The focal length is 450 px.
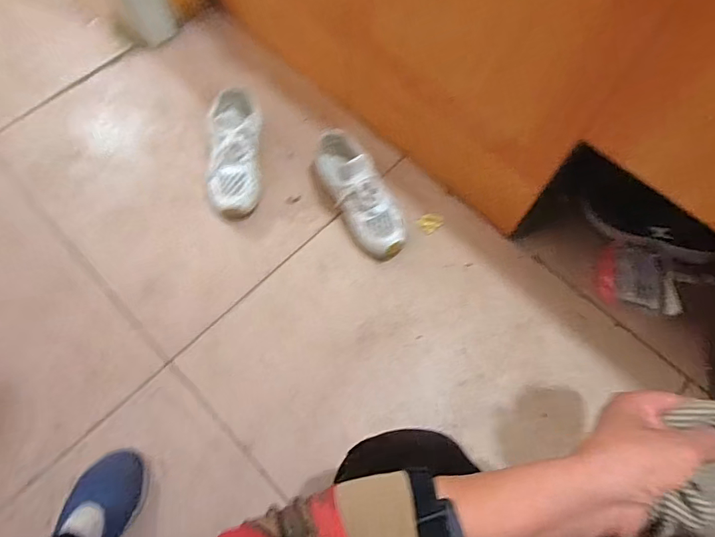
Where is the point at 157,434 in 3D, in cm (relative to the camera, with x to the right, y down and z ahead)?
(-30.1, 25.0, 67.4)

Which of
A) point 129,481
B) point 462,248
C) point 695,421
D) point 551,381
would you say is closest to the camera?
point 695,421

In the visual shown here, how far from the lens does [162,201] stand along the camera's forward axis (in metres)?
0.817

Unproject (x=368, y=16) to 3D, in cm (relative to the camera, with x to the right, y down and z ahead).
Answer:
(1.7, -38.0, 67.9)

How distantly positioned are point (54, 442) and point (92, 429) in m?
0.052

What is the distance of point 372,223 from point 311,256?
0.127 metres

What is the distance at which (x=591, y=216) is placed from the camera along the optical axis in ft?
2.618

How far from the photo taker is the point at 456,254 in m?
0.792

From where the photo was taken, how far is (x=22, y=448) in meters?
0.661

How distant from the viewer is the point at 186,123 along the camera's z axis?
87.7cm

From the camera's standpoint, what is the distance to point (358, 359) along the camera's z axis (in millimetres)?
723

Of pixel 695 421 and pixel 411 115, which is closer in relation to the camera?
pixel 695 421

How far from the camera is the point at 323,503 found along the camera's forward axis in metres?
0.293

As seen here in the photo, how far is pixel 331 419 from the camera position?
692 millimetres

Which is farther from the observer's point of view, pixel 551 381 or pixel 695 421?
pixel 551 381

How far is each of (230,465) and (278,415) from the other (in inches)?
3.78

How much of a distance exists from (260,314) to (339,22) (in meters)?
0.495

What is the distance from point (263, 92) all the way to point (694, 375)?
3.099 feet

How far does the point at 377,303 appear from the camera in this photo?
762 mm

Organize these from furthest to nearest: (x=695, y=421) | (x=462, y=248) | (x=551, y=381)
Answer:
(x=462, y=248) > (x=551, y=381) > (x=695, y=421)

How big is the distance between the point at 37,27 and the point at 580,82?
113.9 cm

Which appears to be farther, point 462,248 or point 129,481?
point 462,248

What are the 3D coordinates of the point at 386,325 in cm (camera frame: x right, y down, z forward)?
(4.8, 9.5, 74.6)
